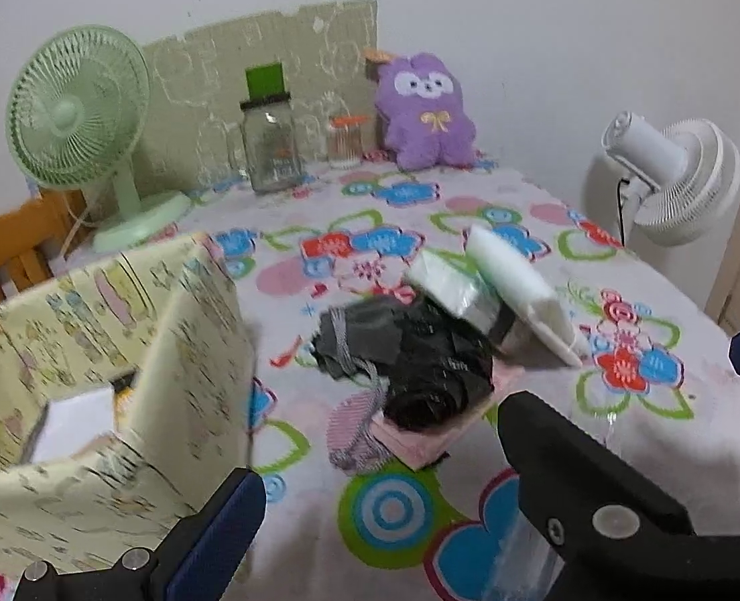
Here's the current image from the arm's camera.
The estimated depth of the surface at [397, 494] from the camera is 7.0 inches.
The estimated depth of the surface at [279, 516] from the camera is 6.9 inches.
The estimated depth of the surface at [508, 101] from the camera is 27.1 inches.
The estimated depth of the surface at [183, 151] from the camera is 25.1 inches.
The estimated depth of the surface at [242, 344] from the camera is 9.5 inches.
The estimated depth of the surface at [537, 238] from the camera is 14.8 inches.
